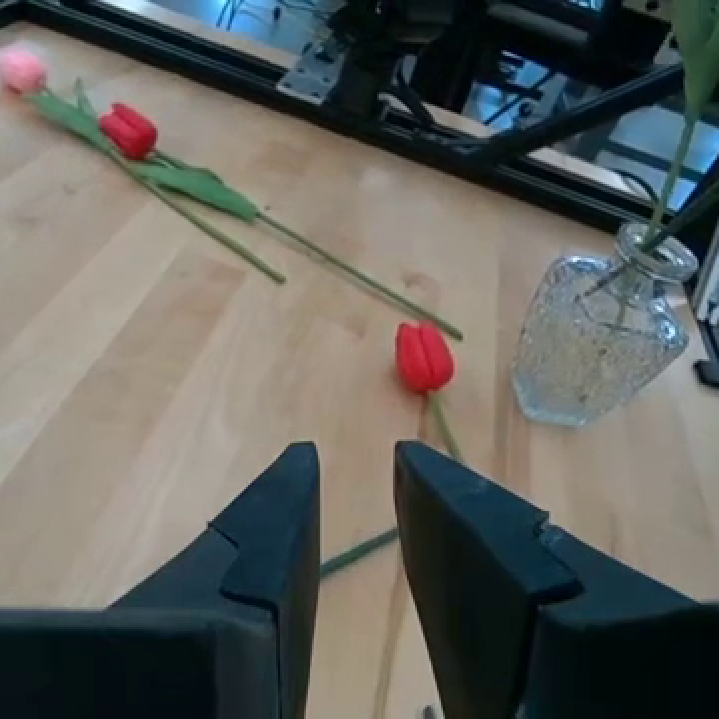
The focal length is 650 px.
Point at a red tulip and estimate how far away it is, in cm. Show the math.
Location: (426, 360)
Edge pixels: (425, 324), (425, 392)
Apparent span = 392 − 324 = 68 px
True span ≈ 4.3 cm
Depth = focal length × true span ÷ apparent span = 650 × 4.3 ÷ 68 = 41.1 cm
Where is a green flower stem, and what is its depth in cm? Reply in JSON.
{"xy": [328, 256], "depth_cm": 49.9}
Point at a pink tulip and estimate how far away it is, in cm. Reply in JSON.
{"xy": [20, 68], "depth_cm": 55.4}
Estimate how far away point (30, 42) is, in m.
0.64
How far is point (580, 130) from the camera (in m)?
0.62
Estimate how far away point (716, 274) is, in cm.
59.0
